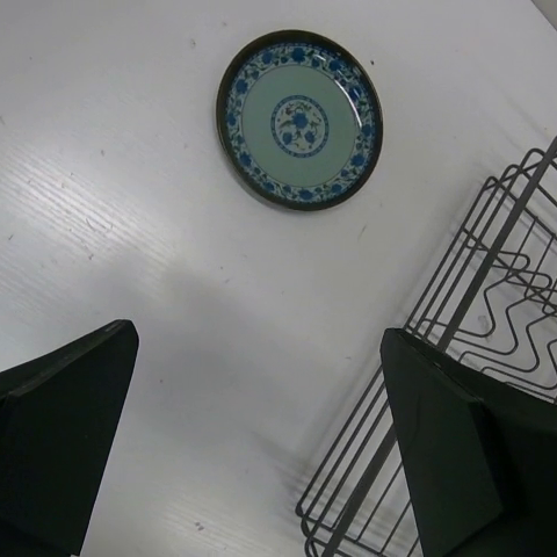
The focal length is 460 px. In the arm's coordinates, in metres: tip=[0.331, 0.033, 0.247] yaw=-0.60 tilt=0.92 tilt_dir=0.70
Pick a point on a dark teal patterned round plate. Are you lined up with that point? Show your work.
Dark teal patterned round plate: pixel (299, 122)
Going straight down, the gripper lands at: (171, 300)
Offset right in the image ≈ 0.107 m
Offset up in the image ≈ 0.155 m
Image right, in the arm's axes = (cos(yaw), sin(yaw)) = (cos(-0.60), sin(-0.60)) = (0.825, -0.565)
Image up, in the arm's axes = (-sin(yaw), cos(yaw)) = (0.565, 0.825)
Move = offset right × image right + offset up × image up = 0.107 × (0.825, -0.565) + 0.155 × (0.565, 0.825) = (0.176, 0.067) m
New position = tip + move = (0.331, 0.033) + (0.176, 0.067) = (0.507, 0.100) m
Length of the move = √(0.176² + 0.067²) = 0.188 m
Lined up (within 0.02 m)? 0.188 ≥ 0.02, so no
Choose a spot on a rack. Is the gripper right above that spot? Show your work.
Rack: pixel (532, 277)
Going straight down, the gripper lands at: (171, 300)
Offset right in the image ≈ 0.378 m
Offset up in the image ≈ 0.021 m
Image right, in the arm's axes = (cos(yaw), sin(yaw)) = (cos(-0.60), sin(-0.60)) = (0.825, -0.565)
Image up, in the arm's axes = (-sin(yaw), cos(yaw)) = (0.565, 0.825)
Move = offset right × image right + offset up × image up = 0.378 × (0.825, -0.565) + 0.021 × (0.565, 0.825) = (0.324, -0.196) m
New position = tip + move = (0.331, 0.033) + (0.324, -0.196) = (0.655, -0.163) m
Length of the move = √(0.324² + (-0.196)²) = 0.379 m
Lined up (within 0.02 m)? 0.379 ≥ 0.02, so no
